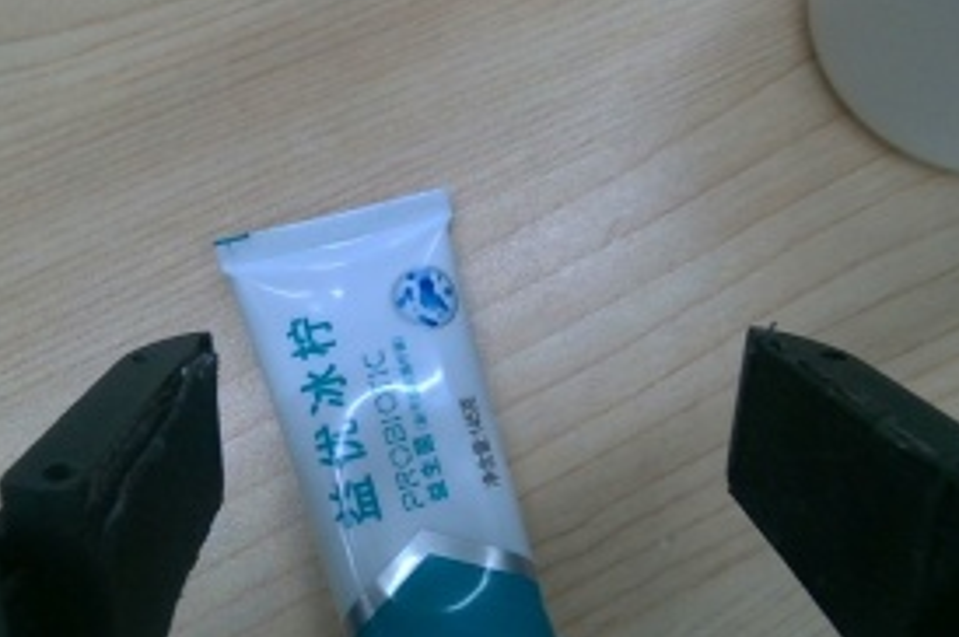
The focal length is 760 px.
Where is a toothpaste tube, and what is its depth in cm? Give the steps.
Location: (344, 274)
Edges: (314, 518), (504, 469)
Size in pixels = √((504 - 314)² + (518 - 469)²) = 196 px
Real size ≈ 3.4 cm
Distance = focal length × real size / size in pixels = 760 × 3.4 / 196 = 13.2 cm
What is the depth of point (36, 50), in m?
0.167
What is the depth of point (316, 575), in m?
0.148
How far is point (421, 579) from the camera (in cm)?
12.8
